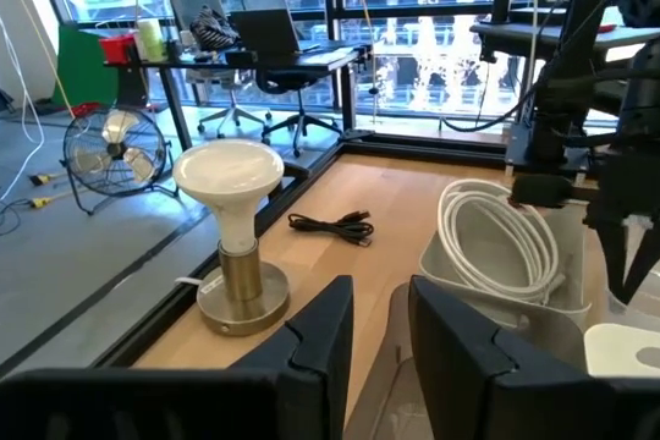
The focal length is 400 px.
Query: Does the end effector need a leftward or rightward shift to align with the lamp at <231, 232>?
Options: left | right
Result: left
Query: How far past the fingertips, in the pointing direction, is the lamp at <231, 232>?
Options: 5 inches | 34 inches | 18 inches | 10 inches
Result: 10 inches
